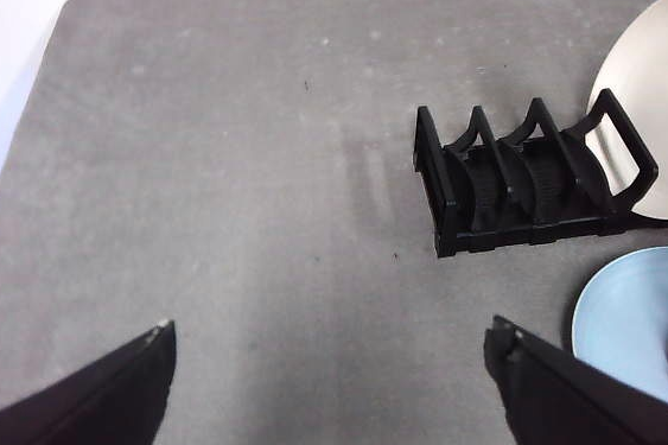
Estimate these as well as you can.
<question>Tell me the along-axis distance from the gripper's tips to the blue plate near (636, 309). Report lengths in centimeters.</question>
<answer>Something like 27.4 cm.</answer>
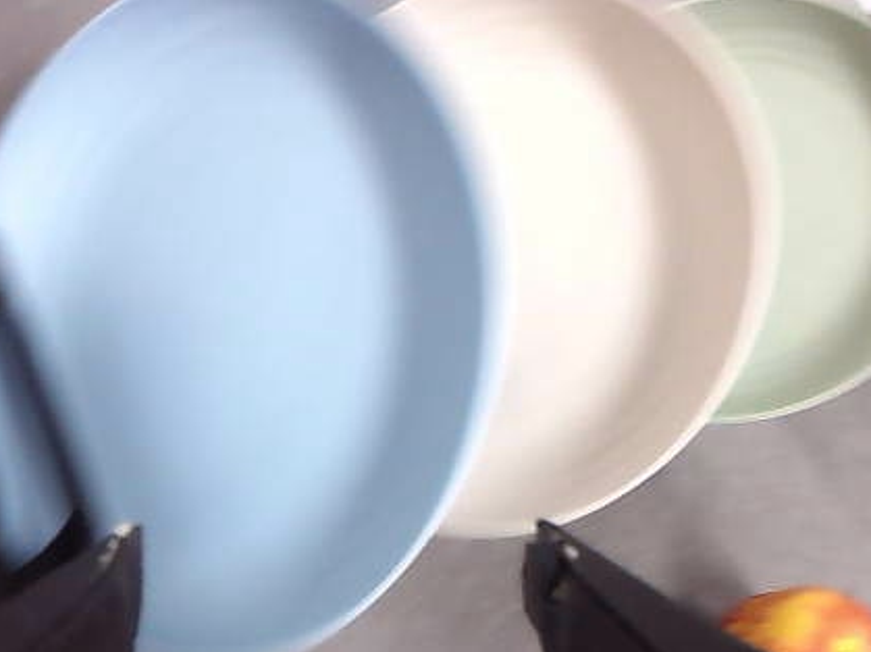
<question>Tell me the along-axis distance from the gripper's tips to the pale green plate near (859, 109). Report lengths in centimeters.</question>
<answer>Something like 33.0 cm.</answer>
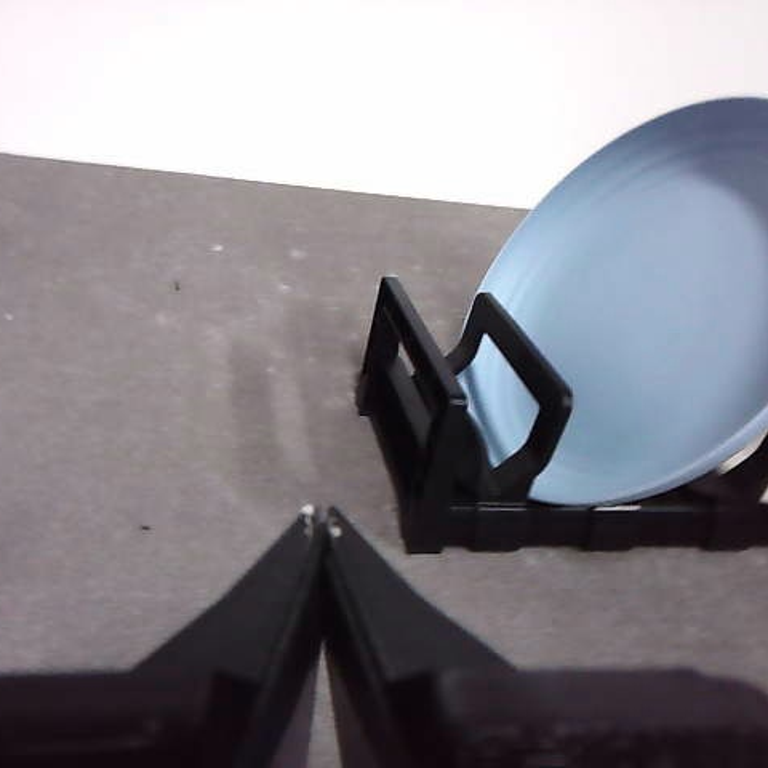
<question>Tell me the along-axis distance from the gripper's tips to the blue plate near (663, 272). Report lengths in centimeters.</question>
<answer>Something like 22.9 cm.</answer>
